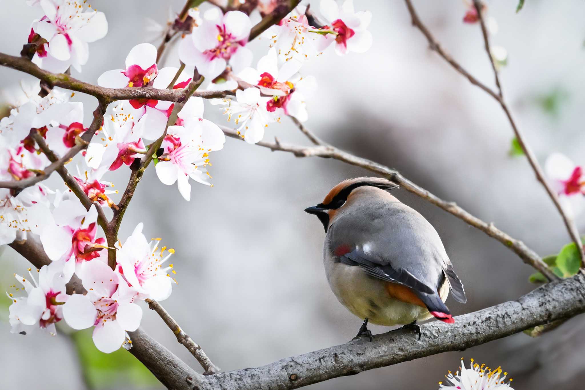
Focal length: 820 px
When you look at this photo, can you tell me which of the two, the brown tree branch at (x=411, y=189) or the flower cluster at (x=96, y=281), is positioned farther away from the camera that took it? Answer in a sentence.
Between the brown tree branch at (x=411, y=189) and the flower cluster at (x=96, y=281), the more distant from the lens is the brown tree branch.
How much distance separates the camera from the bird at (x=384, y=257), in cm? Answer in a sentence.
The distance from the camera to the bird at (x=384, y=257) is 58.3 centimeters.
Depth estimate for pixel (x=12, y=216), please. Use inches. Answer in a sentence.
Relative to the camera, pixel (x=12, y=216) sits at a depth of 16.8 inches.
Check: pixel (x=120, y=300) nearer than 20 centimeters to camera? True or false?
false
